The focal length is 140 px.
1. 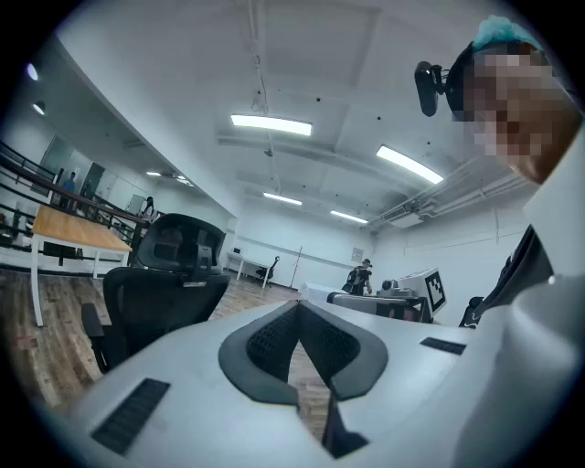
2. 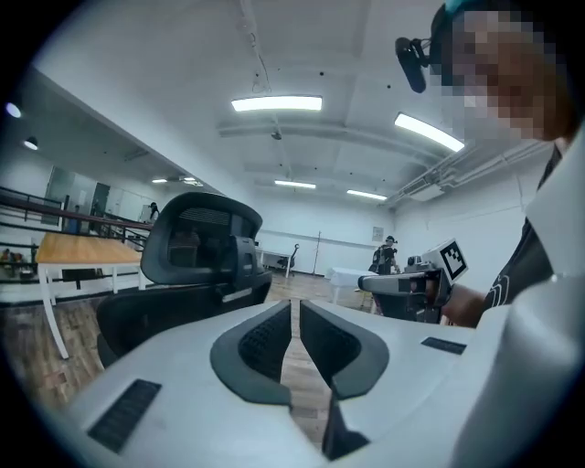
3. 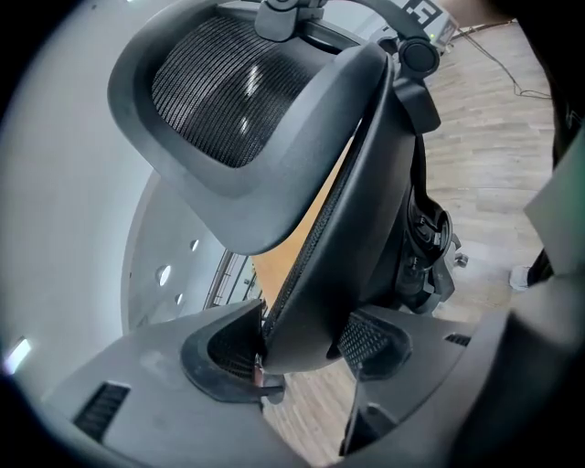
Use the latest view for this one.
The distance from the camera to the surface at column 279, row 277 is seventy-nine centimetres.
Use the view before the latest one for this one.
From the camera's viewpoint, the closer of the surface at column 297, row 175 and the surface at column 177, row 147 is the surface at column 177, row 147.
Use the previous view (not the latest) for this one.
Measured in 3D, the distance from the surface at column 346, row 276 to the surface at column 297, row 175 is three hundred sixty-four centimetres.
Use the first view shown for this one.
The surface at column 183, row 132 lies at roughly two hundred centimetres from the camera.
